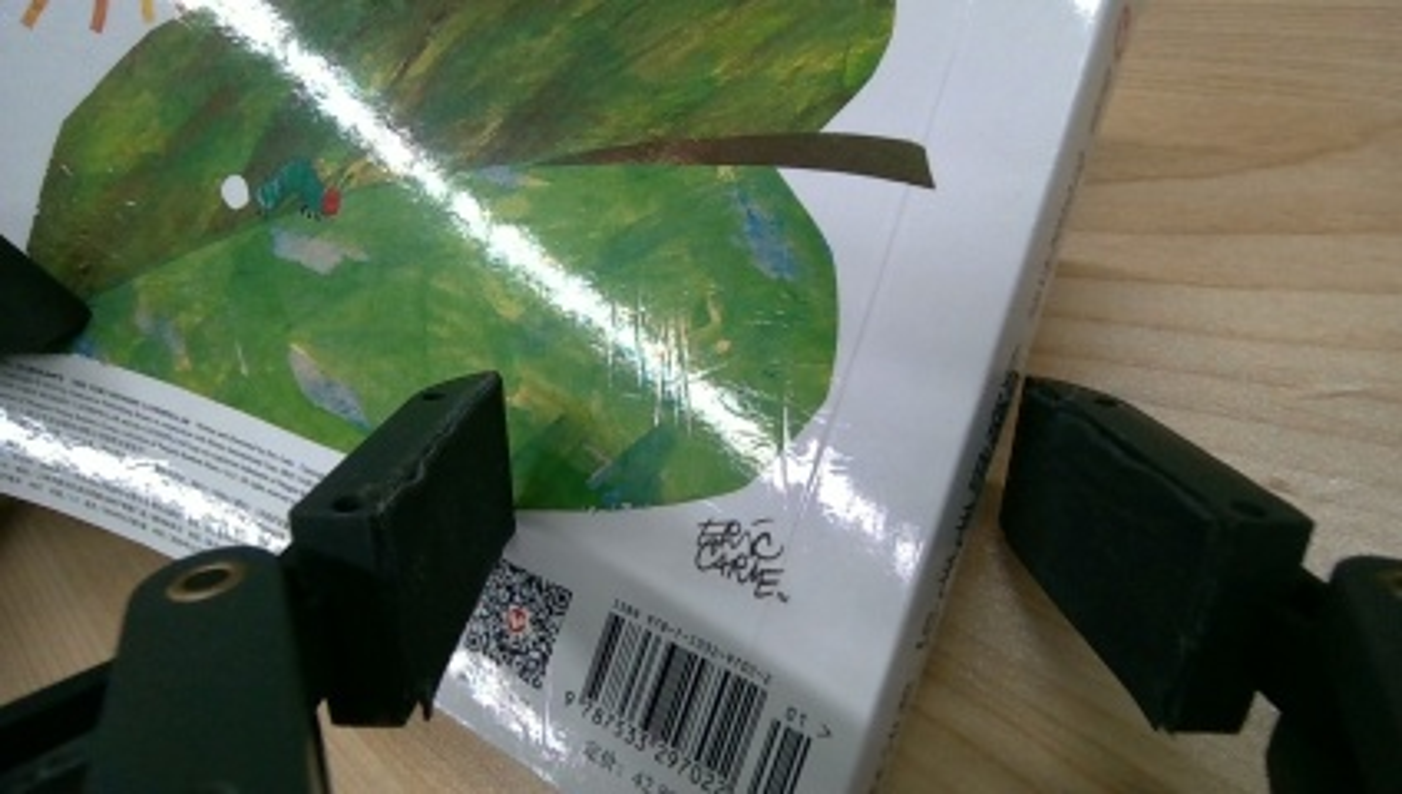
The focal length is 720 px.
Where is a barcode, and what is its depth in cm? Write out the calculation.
Location: (656, 683)
Edge pixels: (596, 657), (751, 739)
Size in the image = √((751 - 596)² + (739 - 657)²) = 175 px
Real size ≈ 2.0 cm
Distance from the camera = focal length × real size / size in the image = 720 × 2.0 / 175 = 8.2 cm
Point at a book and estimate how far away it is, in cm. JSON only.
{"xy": [699, 206], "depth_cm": 9.1}
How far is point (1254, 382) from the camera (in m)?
0.103
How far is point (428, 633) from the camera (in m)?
0.068
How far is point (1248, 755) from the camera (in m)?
0.083
